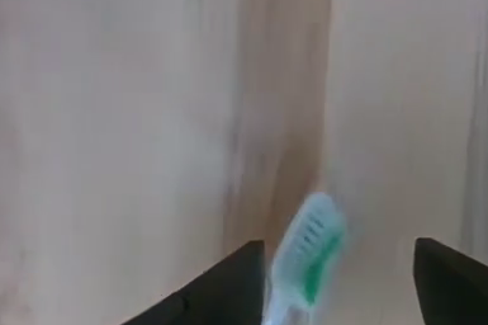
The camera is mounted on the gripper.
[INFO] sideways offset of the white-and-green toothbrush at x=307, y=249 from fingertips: Left by 0.01m
